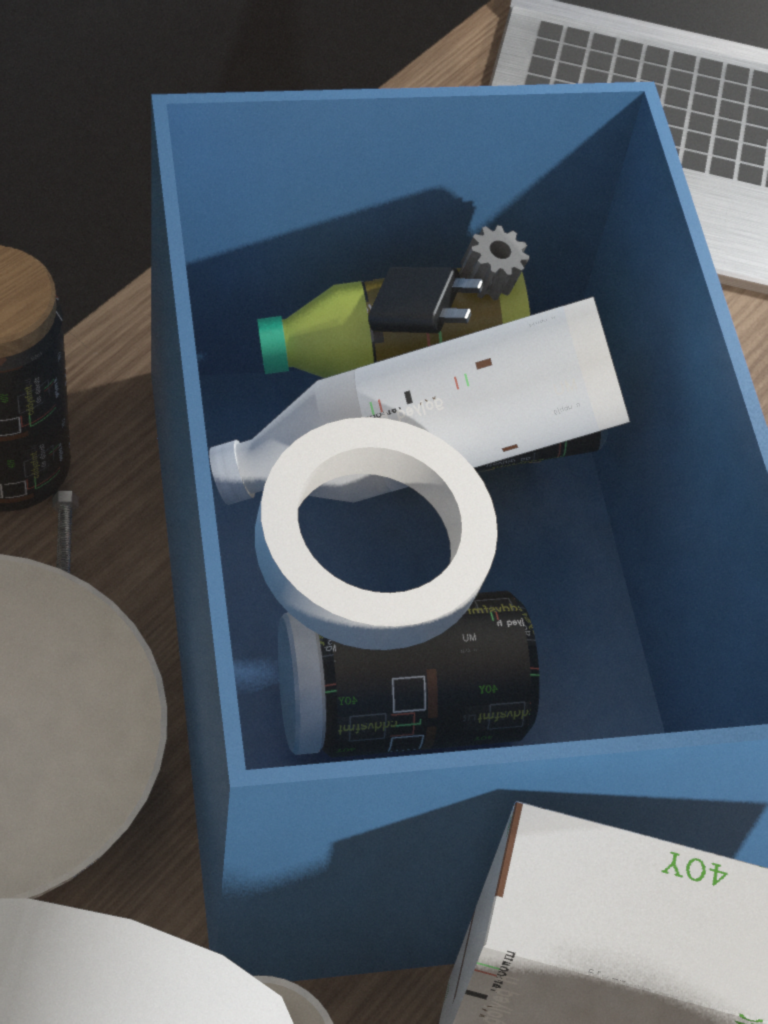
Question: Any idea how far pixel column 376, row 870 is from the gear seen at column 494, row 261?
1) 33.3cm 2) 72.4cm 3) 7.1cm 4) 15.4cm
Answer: 1

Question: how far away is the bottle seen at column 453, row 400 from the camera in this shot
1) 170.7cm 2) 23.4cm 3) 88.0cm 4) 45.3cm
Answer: 3

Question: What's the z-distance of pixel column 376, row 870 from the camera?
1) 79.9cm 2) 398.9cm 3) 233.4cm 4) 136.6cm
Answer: 1

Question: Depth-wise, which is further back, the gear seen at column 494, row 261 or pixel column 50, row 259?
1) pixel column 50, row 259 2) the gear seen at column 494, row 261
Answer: 1

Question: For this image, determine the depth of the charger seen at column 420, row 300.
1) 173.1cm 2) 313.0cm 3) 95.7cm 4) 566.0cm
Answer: 3

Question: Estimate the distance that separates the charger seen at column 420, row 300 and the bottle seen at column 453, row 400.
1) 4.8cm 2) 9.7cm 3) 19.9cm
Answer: 2

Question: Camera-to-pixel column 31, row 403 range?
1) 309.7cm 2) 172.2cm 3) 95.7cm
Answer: 3

